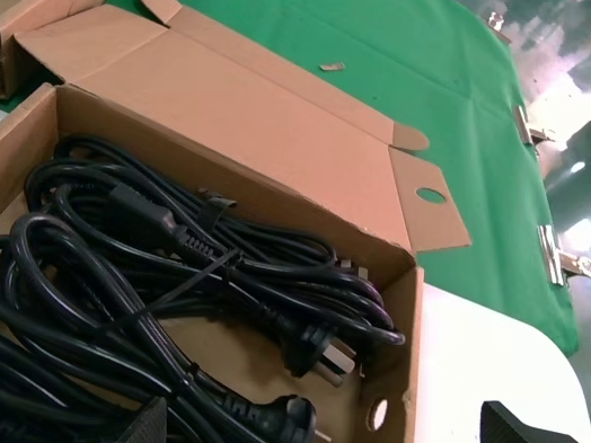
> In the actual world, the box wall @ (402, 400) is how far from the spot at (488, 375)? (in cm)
I'd say 13.8 cm.
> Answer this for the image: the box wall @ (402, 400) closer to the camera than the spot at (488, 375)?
Yes
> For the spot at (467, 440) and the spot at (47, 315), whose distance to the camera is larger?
That's the spot at (467, 440).
